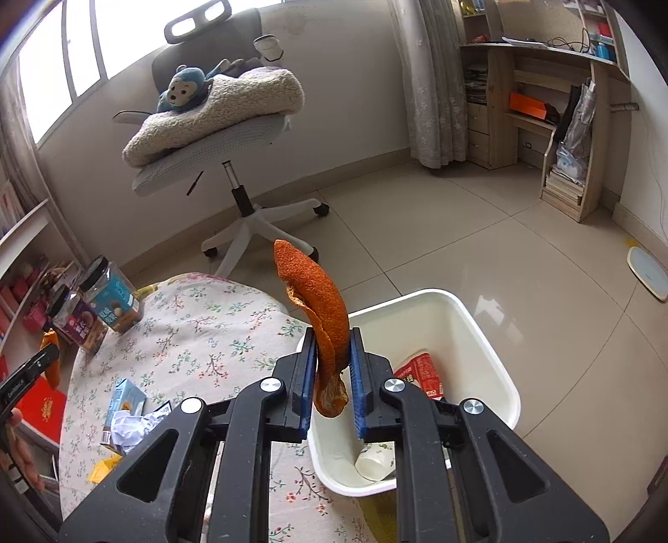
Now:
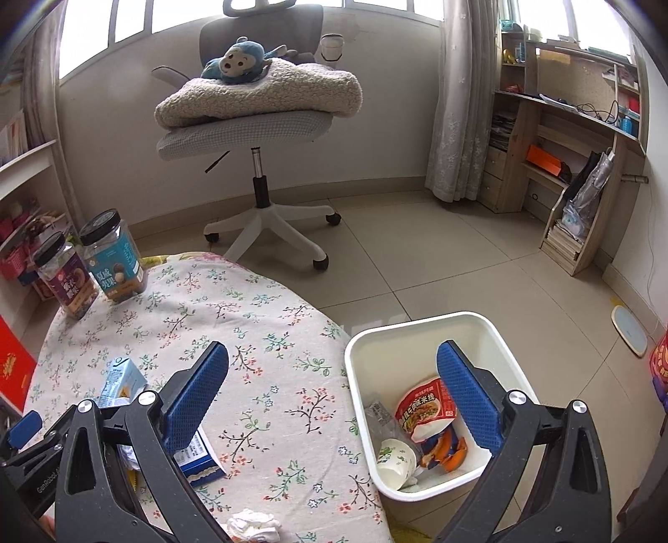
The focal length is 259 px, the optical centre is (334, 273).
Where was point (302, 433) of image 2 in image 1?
hidden
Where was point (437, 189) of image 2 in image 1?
[423, 157]
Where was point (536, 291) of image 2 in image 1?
[540, 245]
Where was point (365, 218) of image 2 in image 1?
[354, 202]
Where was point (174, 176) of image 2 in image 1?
[165, 203]
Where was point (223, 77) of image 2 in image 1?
[174, 108]
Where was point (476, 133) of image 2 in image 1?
[450, 92]
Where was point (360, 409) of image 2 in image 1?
hidden
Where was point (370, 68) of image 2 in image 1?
[326, 54]
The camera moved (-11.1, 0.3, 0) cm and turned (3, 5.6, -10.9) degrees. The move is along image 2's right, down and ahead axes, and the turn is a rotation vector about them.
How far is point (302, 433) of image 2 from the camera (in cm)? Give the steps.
In image 1: hidden, so can't triangulate
Estimated depth ≈ 22.7 cm
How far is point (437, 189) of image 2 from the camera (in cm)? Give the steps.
In image 1: (423, 157)
Lens distortion: too large to triangulate
Estimated depth ≈ 123.0 cm
